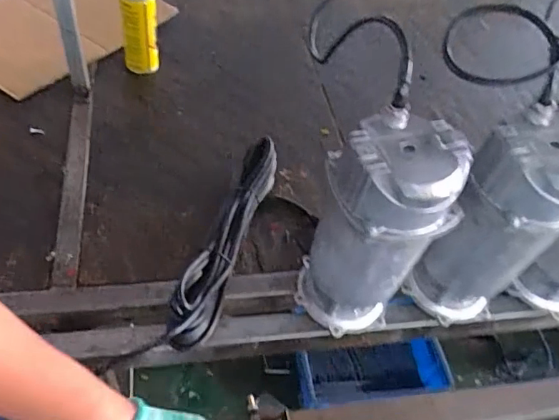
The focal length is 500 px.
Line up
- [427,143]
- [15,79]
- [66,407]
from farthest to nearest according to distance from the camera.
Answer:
[15,79] → [427,143] → [66,407]

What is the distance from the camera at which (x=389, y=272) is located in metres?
0.572

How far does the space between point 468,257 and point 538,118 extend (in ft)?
0.589

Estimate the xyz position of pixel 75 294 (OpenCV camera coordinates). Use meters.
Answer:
(-0.286, 0.118, 0.676)

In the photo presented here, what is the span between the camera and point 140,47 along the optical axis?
39.20 inches

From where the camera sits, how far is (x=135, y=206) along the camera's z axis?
2.630ft

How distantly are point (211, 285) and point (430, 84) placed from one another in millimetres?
751

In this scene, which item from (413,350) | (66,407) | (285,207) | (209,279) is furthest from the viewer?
(413,350)

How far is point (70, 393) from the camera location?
398 millimetres

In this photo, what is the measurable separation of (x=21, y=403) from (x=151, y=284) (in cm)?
30.7

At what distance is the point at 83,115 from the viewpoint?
925mm

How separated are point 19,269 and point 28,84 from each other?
0.418m

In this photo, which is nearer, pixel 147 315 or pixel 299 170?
pixel 147 315

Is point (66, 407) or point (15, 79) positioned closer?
point (66, 407)

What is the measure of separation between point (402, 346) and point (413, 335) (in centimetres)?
68.2

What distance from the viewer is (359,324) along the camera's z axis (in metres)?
0.691

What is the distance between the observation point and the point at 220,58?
3.577 ft

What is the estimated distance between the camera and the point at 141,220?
782mm

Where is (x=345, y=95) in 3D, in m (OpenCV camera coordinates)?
(0.148, -0.258, 1.140)

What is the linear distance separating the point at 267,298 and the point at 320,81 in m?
0.567

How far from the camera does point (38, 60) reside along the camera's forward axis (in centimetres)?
95.1

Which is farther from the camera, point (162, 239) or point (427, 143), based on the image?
point (162, 239)

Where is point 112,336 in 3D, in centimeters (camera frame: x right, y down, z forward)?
(-22.0, 16.7, 64.1)
